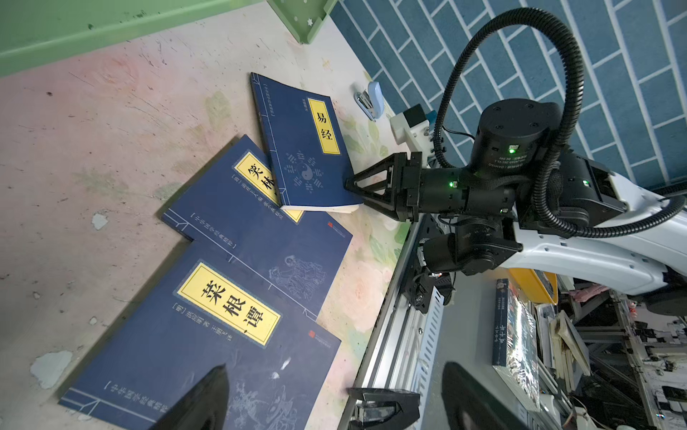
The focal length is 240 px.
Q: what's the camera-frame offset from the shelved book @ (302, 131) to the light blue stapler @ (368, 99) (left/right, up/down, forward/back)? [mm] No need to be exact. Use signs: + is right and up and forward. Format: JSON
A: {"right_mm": 114, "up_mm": 114, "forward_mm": 135}
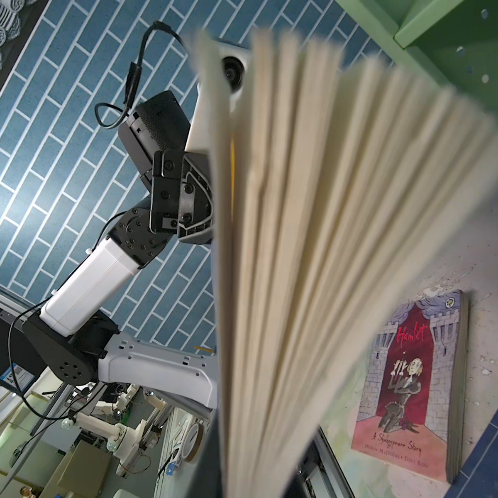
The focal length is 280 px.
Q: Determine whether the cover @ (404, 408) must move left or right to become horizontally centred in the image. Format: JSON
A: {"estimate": "left"}
